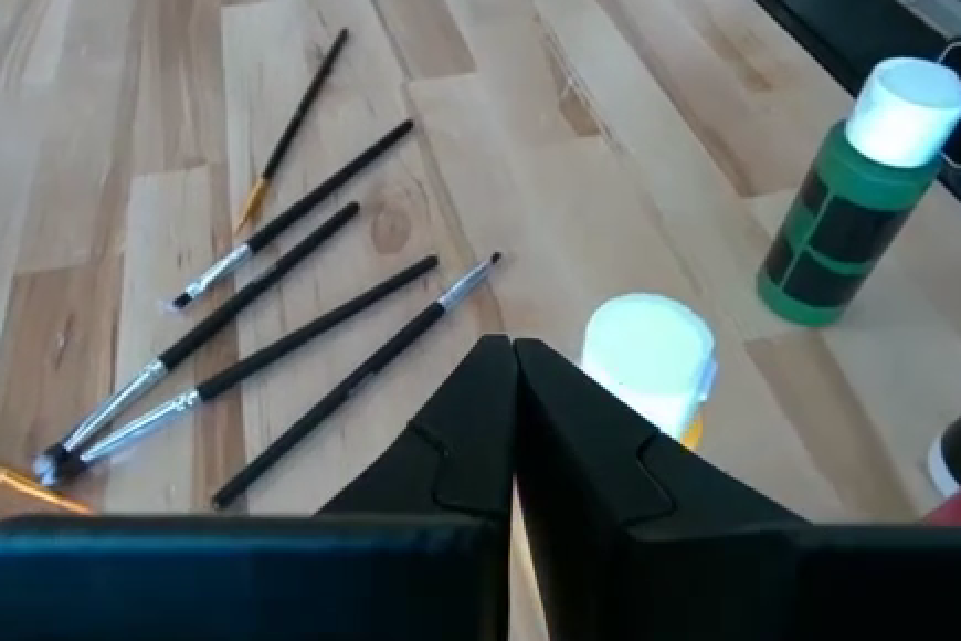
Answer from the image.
Q: ok so the thin brushes at x=319, y=328 and the green bottle at x=851, y=195, which one is further away from the camera in this shot
A: My answer is the thin brushes.
Q: Find the true width of the green bottle at x=851, y=195.
A: About 33mm, judging by the image.
Q: What's the spatial distance between the thin brushes at x=319, y=328 and the cream-capped pot at x=646, y=361?
A: approx 151mm
Q: Can u tell how long the green bottle at x=851, y=195 is
A: Estimated 101mm.
